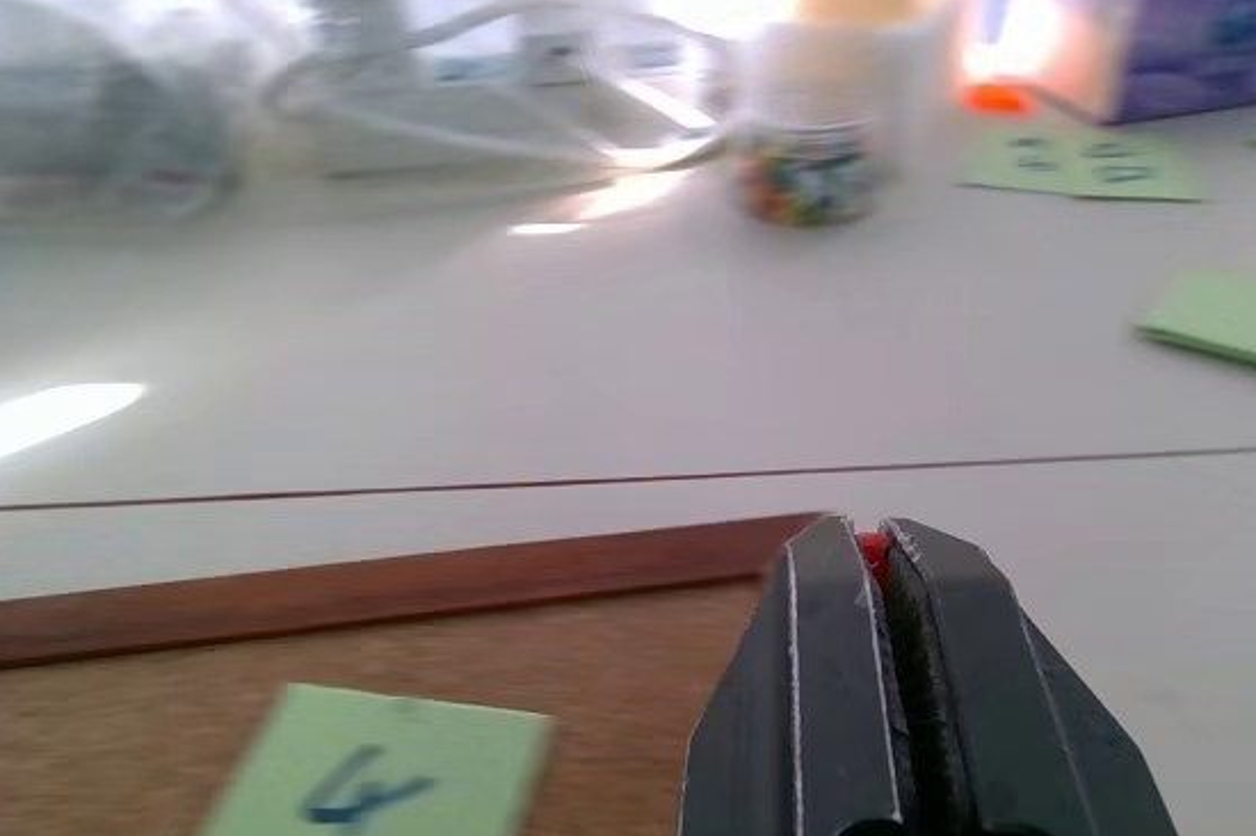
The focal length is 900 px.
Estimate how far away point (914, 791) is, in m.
0.062
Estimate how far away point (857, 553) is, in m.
0.086
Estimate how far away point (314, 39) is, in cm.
38.2
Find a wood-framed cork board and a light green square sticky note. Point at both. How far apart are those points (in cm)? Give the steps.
Wood-framed cork board: at (135, 693), depth: about 17.3 cm
Light green square sticky note: at (1120, 163), depth: about 40.1 cm
Difference in the image plane: about 35.0 cm
Depth difference = 40.1 - 17.3 = 22.8 cm
Straight-line distance = sqrt(difference in the image plane^2 + depth difference^2) = sqrt(35.0^2 + 22.8^2) = 41.8 cm
